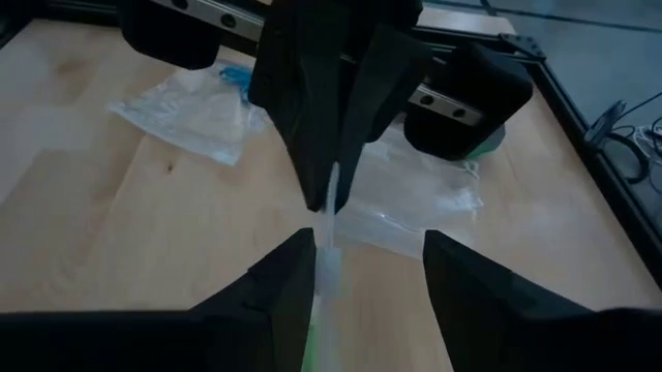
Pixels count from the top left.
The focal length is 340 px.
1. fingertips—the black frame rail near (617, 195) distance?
401 millimeters
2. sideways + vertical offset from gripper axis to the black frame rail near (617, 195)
303 millimeters to the right, 84 millimeters down
